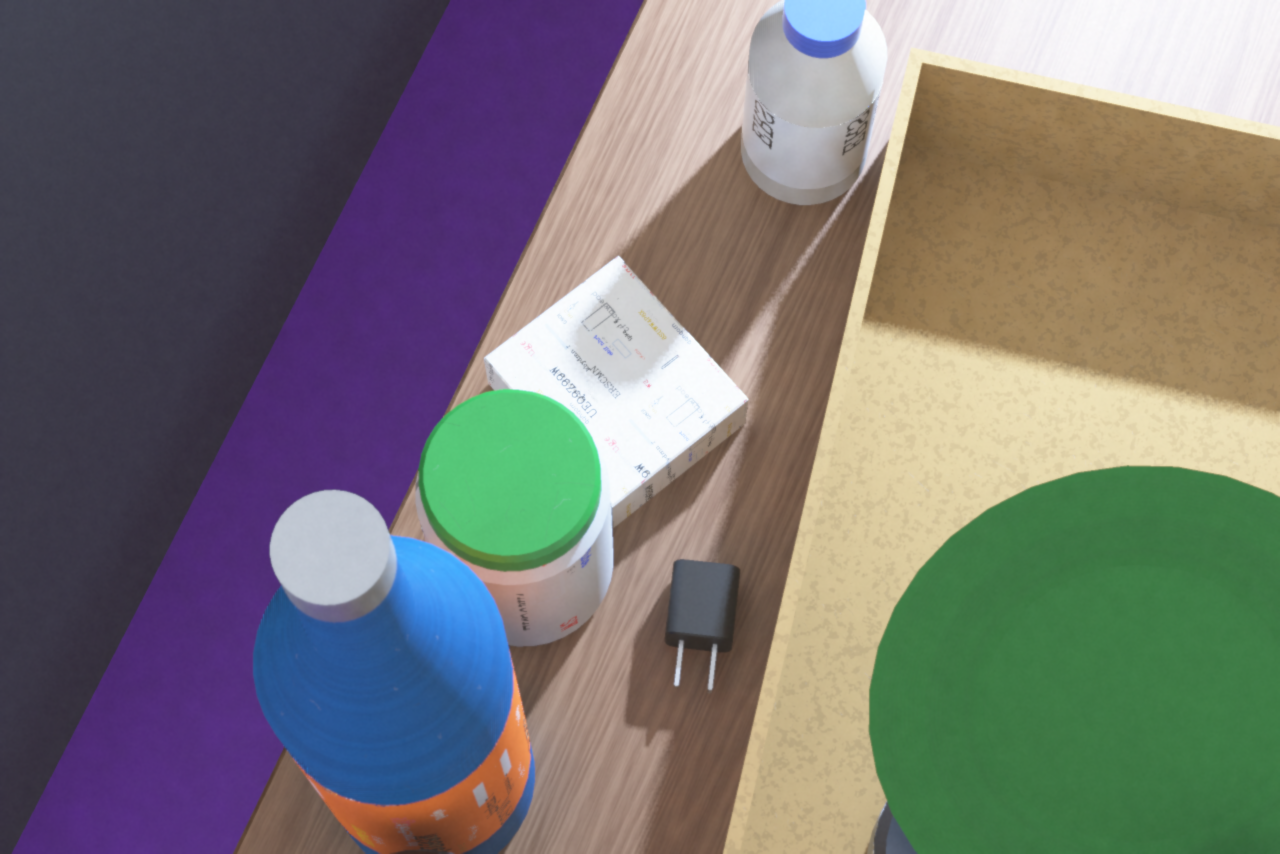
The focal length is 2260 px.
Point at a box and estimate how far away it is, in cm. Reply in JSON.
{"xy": [625, 382], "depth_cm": 87.3}
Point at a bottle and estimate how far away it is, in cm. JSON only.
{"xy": [392, 683], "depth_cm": 63.0}
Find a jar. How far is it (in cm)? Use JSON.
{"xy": [521, 509], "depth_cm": 76.8}
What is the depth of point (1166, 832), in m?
0.79
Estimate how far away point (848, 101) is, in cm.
85.3
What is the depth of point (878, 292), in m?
0.91
